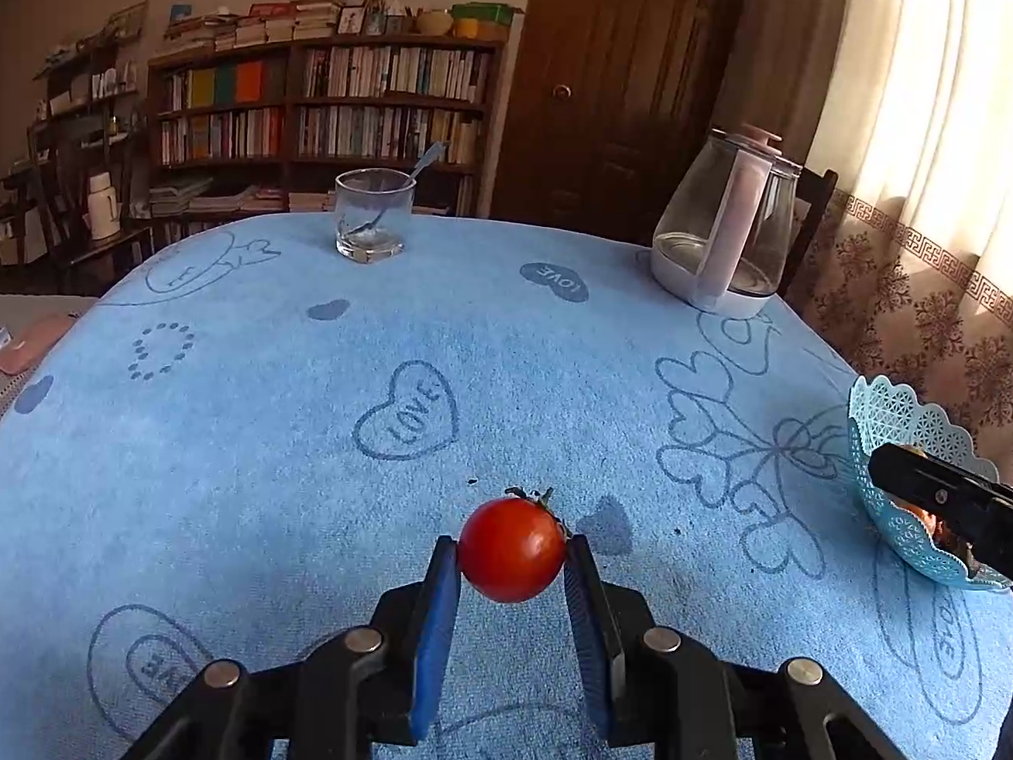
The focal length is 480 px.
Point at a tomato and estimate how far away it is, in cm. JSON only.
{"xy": [509, 551], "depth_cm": 10.9}
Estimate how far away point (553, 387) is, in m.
0.310
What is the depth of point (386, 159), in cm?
164.2
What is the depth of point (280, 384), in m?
0.262
